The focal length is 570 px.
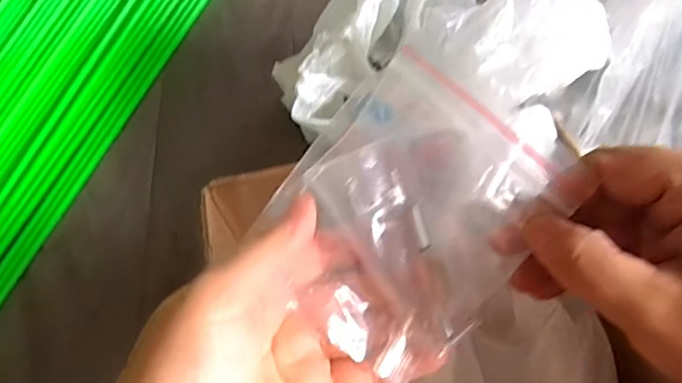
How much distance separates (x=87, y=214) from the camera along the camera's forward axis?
45.8 cm

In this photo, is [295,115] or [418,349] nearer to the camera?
[418,349]

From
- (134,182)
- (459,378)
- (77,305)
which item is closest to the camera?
(459,378)

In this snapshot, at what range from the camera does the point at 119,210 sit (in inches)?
17.90

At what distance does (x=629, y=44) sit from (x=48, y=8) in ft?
1.815

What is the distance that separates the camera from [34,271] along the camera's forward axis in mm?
432

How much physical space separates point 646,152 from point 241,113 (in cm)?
36.3

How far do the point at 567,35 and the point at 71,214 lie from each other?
15.12 inches

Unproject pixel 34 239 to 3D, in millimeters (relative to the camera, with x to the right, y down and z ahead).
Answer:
(-236, 37, 449)

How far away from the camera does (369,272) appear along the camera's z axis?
235 millimetres

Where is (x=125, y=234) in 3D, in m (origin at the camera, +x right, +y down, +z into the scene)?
(-0.164, 0.033, 0.442)

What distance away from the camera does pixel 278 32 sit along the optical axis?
56.0cm

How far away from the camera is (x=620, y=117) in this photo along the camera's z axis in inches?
13.84

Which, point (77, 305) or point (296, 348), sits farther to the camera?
point (77, 305)

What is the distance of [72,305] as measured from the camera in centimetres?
41.2

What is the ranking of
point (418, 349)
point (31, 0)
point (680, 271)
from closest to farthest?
point (680, 271) < point (418, 349) < point (31, 0)

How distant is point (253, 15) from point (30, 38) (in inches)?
8.64

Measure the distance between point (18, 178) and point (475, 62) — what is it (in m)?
0.386

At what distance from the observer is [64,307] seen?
41.2cm

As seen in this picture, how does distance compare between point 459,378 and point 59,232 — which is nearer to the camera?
point 459,378

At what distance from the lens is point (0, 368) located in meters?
0.388

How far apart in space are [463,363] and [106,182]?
31.9 centimetres

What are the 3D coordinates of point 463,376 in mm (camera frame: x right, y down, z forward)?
(68, 102, 316)
